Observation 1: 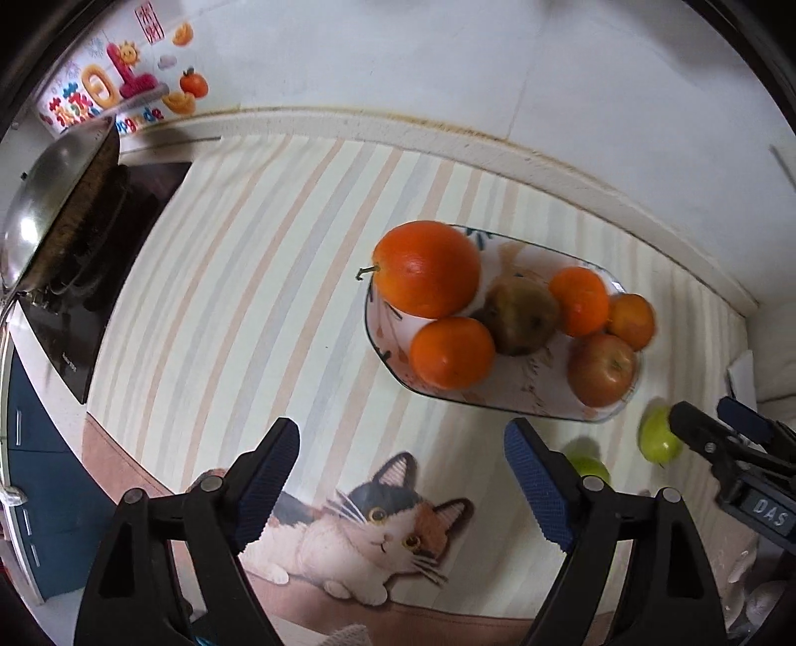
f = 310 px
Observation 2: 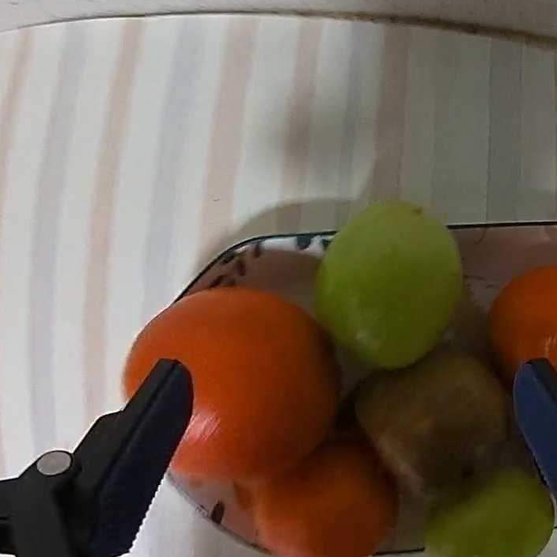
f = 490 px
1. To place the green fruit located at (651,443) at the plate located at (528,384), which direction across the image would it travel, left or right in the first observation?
left
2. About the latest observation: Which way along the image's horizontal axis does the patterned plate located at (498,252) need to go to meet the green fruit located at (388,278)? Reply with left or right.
left
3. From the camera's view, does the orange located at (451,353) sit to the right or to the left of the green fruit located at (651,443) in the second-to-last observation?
left
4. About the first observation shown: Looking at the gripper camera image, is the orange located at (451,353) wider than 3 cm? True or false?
true
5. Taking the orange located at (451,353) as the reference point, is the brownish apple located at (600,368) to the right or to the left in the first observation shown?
right
